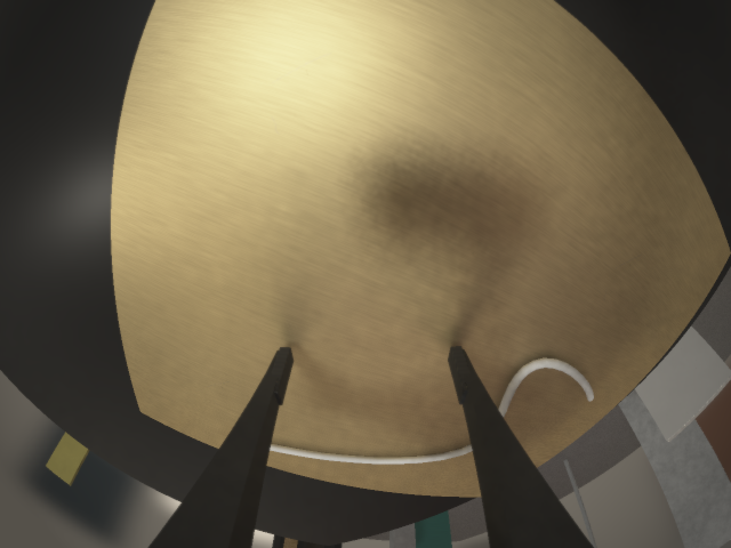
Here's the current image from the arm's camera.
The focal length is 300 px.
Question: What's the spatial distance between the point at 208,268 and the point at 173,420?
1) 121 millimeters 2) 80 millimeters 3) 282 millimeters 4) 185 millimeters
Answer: 4

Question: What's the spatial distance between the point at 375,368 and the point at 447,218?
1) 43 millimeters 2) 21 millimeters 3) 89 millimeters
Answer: 3

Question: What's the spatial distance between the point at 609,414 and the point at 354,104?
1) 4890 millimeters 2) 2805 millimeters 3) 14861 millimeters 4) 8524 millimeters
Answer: 2

